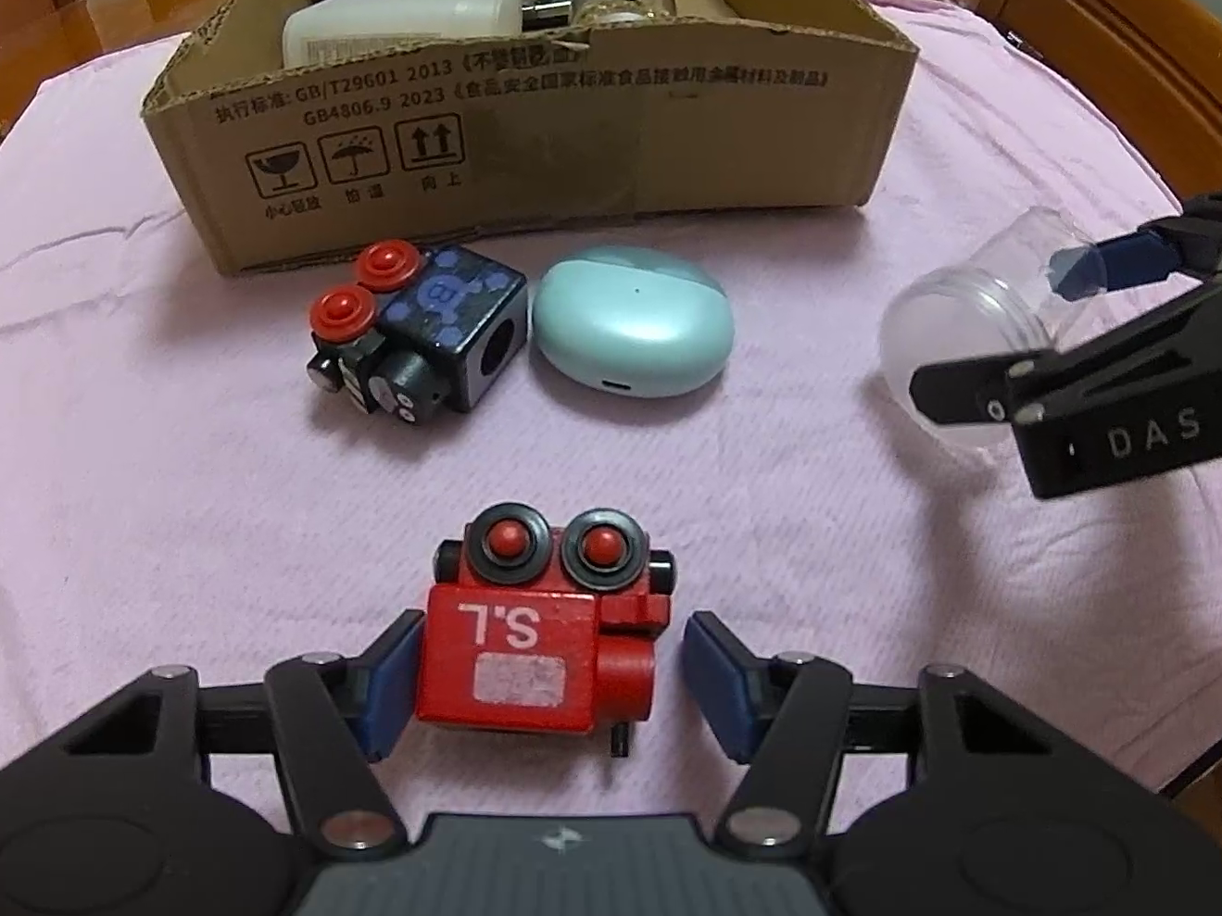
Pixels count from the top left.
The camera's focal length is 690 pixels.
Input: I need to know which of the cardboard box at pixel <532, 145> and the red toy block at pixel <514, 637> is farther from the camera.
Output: the cardboard box
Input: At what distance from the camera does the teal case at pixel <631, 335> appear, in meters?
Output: ~0.182 meters
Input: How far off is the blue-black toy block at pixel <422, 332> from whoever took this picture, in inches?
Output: ~6.9 inches
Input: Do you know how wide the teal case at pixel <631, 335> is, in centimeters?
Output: ~5.8 centimeters
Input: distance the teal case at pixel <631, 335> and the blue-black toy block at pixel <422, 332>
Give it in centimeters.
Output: ~5.5 centimeters
